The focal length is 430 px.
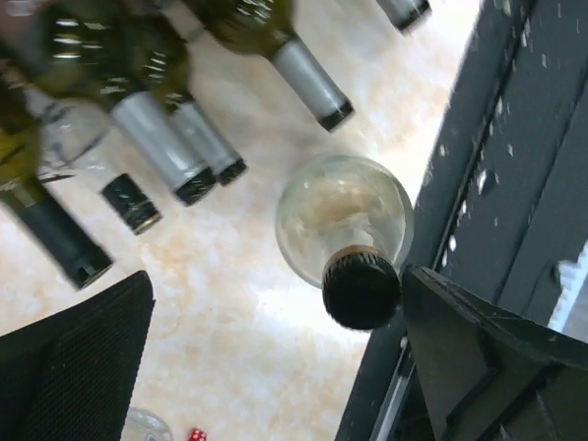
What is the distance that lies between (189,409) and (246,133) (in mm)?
300

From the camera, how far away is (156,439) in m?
0.431

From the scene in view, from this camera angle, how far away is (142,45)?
0.255 metres

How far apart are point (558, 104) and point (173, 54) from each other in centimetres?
32.6

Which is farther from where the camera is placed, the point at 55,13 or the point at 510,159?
the point at 510,159

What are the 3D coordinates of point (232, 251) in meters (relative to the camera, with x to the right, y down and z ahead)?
(-0.060, 0.031, 0.418)

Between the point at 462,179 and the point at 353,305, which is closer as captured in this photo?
the point at 353,305

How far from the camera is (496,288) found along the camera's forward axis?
0.404 metres

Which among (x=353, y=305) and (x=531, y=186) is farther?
(x=531, y=186)

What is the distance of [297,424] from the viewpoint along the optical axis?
0.451 meters

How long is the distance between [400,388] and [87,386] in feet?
1.316

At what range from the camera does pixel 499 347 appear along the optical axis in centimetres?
8.6

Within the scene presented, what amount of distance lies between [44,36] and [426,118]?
11.78 inches

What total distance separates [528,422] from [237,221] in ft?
1.150

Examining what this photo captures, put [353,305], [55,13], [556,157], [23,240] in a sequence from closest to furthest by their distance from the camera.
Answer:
[353,305], [55,13], [556,157], [23,240]

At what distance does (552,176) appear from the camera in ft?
1.243

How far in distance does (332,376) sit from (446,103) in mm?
287

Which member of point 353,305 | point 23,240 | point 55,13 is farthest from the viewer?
point 23,240

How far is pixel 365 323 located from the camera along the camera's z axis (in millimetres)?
152

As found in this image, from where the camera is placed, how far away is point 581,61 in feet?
1.189

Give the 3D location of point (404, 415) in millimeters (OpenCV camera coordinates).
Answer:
(111, 198, 430)

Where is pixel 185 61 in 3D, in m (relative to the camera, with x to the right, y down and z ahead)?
(-0.086, -0.126, 0.336)

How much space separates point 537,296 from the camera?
400mm
